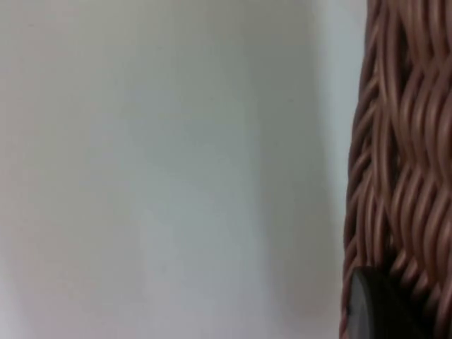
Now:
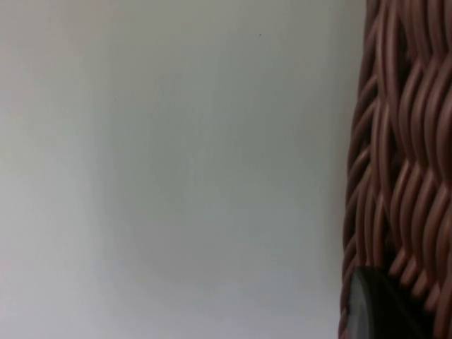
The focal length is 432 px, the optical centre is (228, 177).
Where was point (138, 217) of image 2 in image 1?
out of view
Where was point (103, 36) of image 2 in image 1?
out of view
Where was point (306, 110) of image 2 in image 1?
[109, 197]
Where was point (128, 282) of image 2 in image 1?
out of view
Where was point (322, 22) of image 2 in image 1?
[83, 101]
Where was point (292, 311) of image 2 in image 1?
out of view
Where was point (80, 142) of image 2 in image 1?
out of view
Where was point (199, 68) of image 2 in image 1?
out of view
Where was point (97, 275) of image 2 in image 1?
out of view
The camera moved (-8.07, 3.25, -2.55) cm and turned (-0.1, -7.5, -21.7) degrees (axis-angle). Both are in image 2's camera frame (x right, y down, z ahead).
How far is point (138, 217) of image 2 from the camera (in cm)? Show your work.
In image 1: out of view, so can't triangulate
Depth by eye ≈ 25.1 cm
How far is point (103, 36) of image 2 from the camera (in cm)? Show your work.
In image 1: out of view, so can't triangulate
Depth by eye ≈ 22.6 cm
